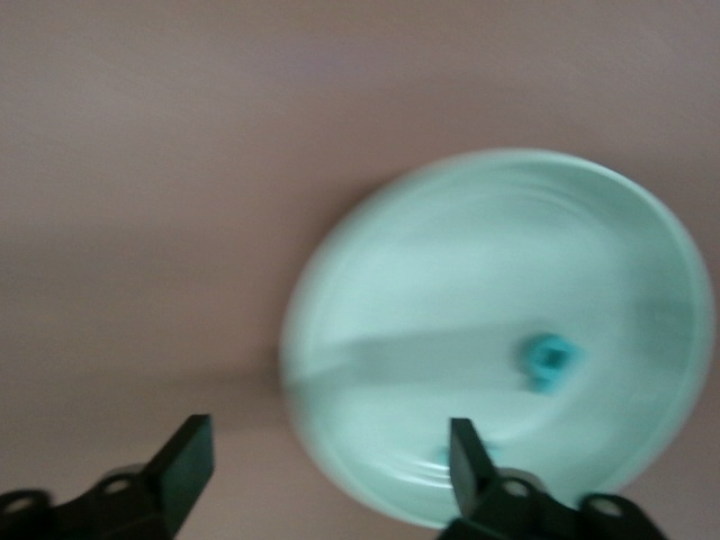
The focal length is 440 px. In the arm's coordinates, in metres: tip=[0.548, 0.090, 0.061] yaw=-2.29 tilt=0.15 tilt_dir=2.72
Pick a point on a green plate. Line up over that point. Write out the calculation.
Green plate: pixel (491, 255)
Going straight down, the gripper lands at: (335, 362)
Offset right in the picture ~ 0.078 m
Offset up in the picture ~ 0.052 m
Picture right, in the arm's axes = (cos(yaw), sin(yaw)) = (cos(-2.29), sin(-2.29)) = (-0.659, -0.752)
Picture up, in the arm's axes = (-sin(yaw), cos(yaw)) = (0.752, -0.659)
Move = offset right * picture right + offset up * picture up = 0.078 * (-0.659, -0.752) + 0.052 * (0.752, -0.659) = (-0.012, -0.093) m
New position = tip + move = (0.548, 0.090) + (-0.012, -0.093) = (0.536, -0.003) m
Length of the move = sqrt((-0.012)**2 + (-0.093)**2) = 0.094 m
Already lined up (within 0.02 m)? 0.094 >= 0.02, so no
